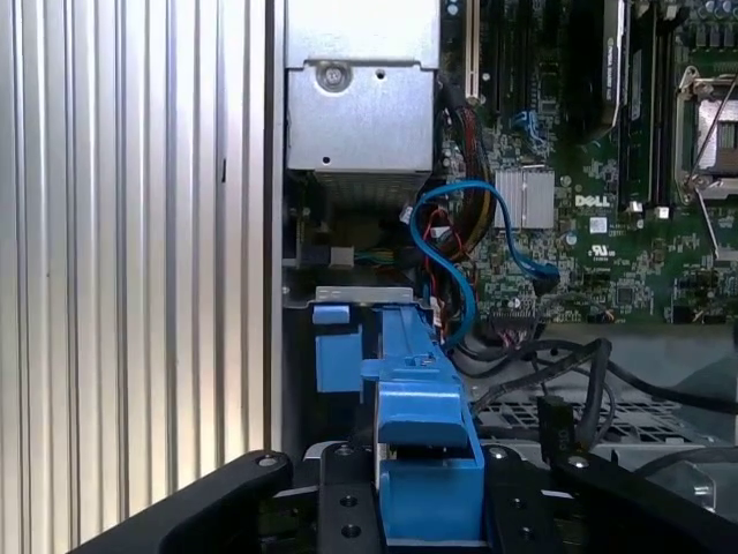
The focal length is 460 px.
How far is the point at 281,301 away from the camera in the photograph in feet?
0.650

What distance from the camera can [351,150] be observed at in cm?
19.5

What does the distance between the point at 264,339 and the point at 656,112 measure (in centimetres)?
31.7

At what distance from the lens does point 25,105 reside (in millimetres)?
344

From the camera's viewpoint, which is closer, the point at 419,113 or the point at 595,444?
the point at 419,113

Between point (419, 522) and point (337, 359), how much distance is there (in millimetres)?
112

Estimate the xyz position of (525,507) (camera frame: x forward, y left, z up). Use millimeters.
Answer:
(91, -32, -45)

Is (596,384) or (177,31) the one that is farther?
(177,31)

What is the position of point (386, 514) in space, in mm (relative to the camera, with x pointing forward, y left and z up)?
(96, -4, -49)

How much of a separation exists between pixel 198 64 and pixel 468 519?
0.368 meters

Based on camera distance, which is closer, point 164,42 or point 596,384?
point 596,384

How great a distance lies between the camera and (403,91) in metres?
0.194

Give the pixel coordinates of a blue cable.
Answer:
(464,293)

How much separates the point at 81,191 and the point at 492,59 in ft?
1.067

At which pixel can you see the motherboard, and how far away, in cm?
[600, 231], 34.2 cm

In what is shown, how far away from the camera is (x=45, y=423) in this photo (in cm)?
35.0

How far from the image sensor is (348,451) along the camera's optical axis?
0.382 ft

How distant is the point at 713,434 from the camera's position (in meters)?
0.282

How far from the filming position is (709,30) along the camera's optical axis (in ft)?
1.102
